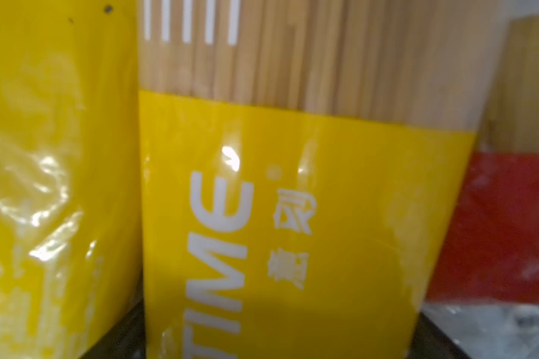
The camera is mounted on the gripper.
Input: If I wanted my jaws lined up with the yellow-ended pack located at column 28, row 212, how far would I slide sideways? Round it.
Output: Should be 6 cm left.
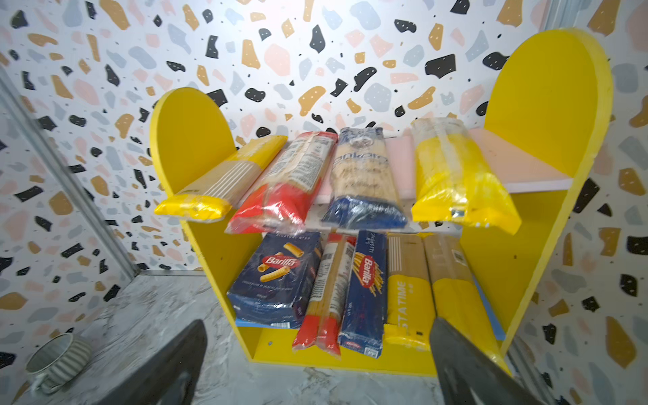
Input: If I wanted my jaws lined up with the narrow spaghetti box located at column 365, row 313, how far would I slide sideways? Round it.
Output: Should be 8 cm right.
